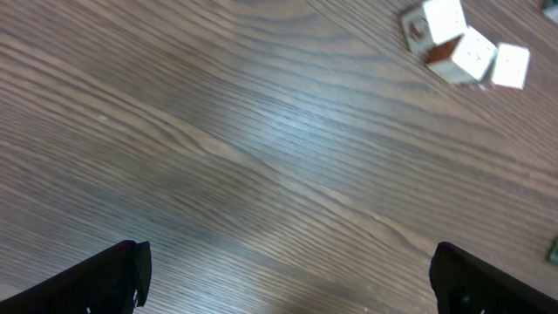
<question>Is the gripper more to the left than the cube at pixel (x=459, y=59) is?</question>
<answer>Yep.</answer>
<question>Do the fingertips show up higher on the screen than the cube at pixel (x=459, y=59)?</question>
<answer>Nope.</answer>
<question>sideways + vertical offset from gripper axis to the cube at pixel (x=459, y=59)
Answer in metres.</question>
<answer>0.14 metres right, 0.04 metres up.</answer>
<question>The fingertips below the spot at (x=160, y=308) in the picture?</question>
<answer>Nope.</answer>
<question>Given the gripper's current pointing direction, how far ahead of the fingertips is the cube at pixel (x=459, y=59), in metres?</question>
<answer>0.16 metres.</answer>
